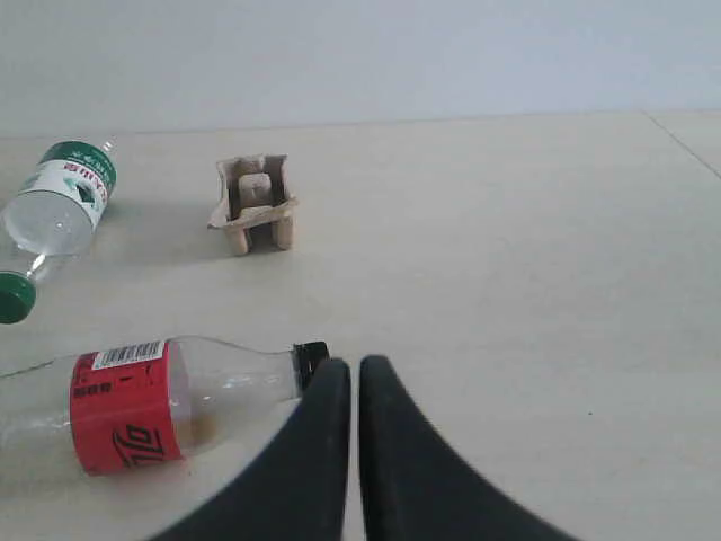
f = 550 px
<question>From where this photo was taken, how far away is the spot at (338, 278)?</question>
<answer>43.1 centimeters</answer>
<question>Could you estimate how far the red-labelled bottle seen at (147, 400) is from the camera?</question>
<answer>27.1 centimeters</answer>
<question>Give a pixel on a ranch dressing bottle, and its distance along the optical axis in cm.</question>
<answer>No ranch dressing bottle in view, so I can't say.</answer>
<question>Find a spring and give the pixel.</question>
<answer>I'd need a view that shows the spring, and this one doesn't.</answer>
